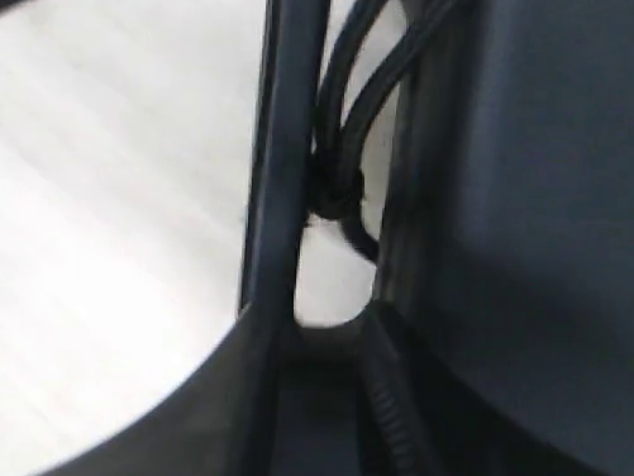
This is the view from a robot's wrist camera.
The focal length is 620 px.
In this picture, how far from the camera is the point at (214, 324)?
Answer:
About 29.5 cm.
depth from camera for the point at (49, 225)
Answer:
About 31.7 cm.
I want to know how far the point at (100, 43) is from the camera.
Answer:
About 29.7 cm.
Would you say the point at (151, 313) lies more than 50 cm from where the camera is?
Answer:
Nope.
